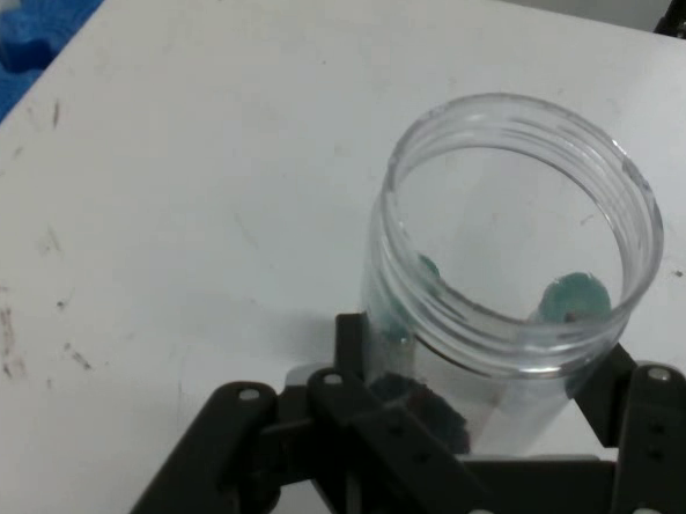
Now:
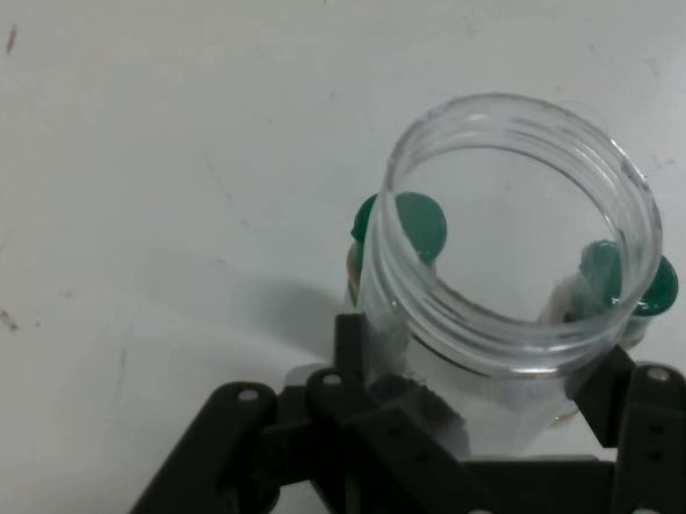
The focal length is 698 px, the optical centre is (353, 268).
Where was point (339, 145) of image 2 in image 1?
[344, 192]
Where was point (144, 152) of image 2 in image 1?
[179, 208]
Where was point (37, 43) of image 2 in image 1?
[78, 114]
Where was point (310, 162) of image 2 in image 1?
[320, 209]
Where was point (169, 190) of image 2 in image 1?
[203, 241]
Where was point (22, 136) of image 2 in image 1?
[75, 200]
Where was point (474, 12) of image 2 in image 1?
[455, 62]
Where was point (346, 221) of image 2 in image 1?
[354, 260]
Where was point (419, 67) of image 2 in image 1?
[409, 117]
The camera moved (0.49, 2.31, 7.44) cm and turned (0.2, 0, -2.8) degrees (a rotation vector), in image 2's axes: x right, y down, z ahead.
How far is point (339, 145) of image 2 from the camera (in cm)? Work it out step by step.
In image 1: (344, 192)
Lens distortion: small
Corrected for the turn = (344, 192) rotated by (-0.2, 0, 2.8) degrees = (348, 194)
Shift in y = 194 - 145 = 49 px
Pixels from centre = 194 - 268 = -74 px
Depth = (focal length * move down - pixels from centre * move ahead) / shift = (698 * 2.31 - (-74) * 7.44) / 49 = (1612.38 - (-550.56)) / 49 = 2162.94 / 49 = 44.1 cm
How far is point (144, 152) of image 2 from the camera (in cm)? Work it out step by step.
In image 1: (179, 208)
Lens distortion: small
Corrected for the turn = (179, 208) rotated by (-0.2, 0, 2.8) degrees = (182, 202)
Shift in y = 202 - 152 = 50 px
Pixels from centre = 202 - 268 = -66 px
Depth = (focal length * move down - pixels from centre * move ahead) / shift = (698 * 2.31 - (-66) * 7.44) / 50 = (1612.38 - (-491.04)) / 50 = 2103.42 / 50 = 42.1 cm
